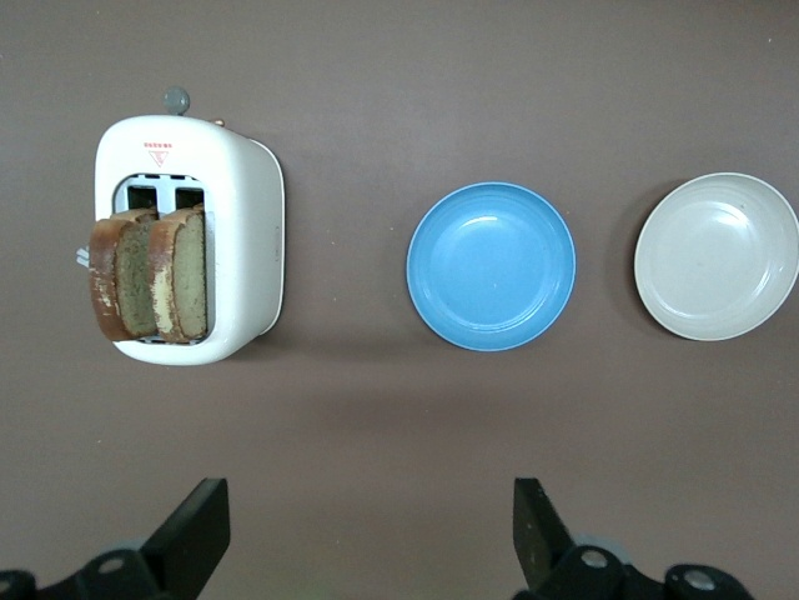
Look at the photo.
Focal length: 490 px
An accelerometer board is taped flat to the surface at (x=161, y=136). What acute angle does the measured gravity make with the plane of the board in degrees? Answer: 84
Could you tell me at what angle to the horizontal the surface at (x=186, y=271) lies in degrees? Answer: 86
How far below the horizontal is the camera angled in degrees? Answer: 81
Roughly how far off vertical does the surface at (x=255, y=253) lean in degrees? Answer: 1
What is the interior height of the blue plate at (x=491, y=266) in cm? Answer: 1.6
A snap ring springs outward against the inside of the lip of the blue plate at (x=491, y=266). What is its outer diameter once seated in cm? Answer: 18.7
